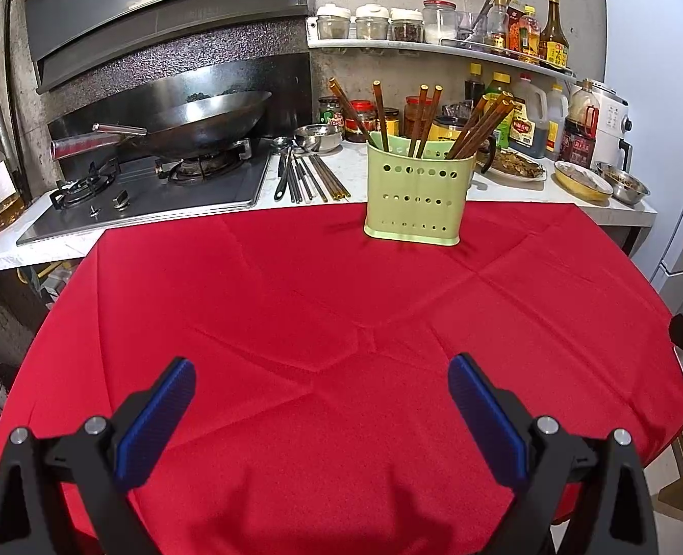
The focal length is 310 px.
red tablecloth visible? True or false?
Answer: True.
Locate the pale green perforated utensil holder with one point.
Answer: <413, 195>
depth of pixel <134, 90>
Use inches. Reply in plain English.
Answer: Around 25.9 inches.
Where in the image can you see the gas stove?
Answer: <152, 190>
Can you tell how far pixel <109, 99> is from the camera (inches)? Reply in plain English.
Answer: Depth: 25.8 inches.
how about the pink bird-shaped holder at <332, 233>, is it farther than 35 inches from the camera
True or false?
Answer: I can't answer that: there isn't a pink bird-shaped holder in the photo.
